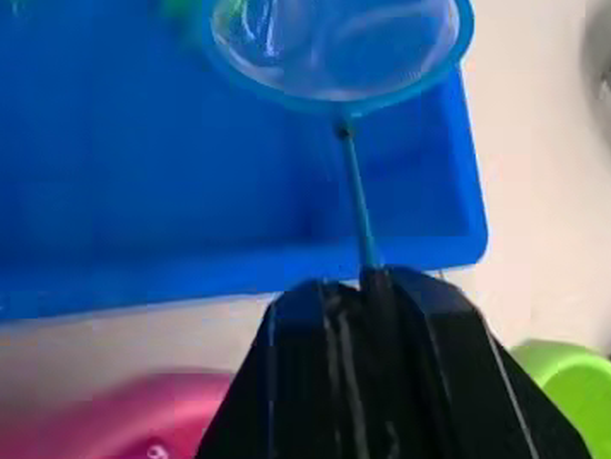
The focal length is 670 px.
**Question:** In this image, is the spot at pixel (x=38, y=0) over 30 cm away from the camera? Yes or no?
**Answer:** no

